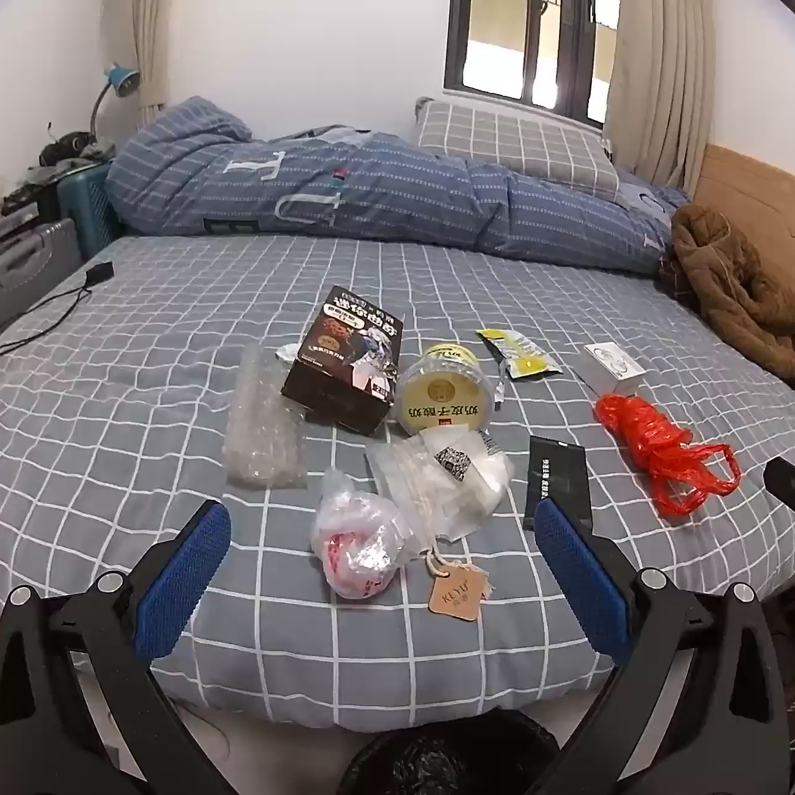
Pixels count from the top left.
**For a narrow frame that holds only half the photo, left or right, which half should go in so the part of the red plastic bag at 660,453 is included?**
right

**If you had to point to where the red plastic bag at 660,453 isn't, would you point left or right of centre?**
left

